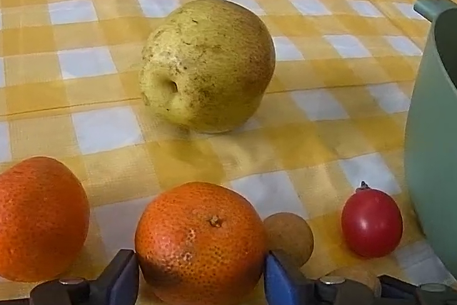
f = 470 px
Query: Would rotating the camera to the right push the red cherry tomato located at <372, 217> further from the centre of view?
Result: no
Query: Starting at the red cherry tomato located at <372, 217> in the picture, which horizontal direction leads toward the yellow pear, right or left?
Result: left
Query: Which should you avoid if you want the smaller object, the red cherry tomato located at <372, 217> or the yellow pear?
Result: the yellow pear
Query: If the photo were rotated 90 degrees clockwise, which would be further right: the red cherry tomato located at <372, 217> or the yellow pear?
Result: the yellow pear
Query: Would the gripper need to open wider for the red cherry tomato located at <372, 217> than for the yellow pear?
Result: no
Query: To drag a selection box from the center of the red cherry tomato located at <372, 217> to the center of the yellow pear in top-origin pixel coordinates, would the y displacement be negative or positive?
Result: negative
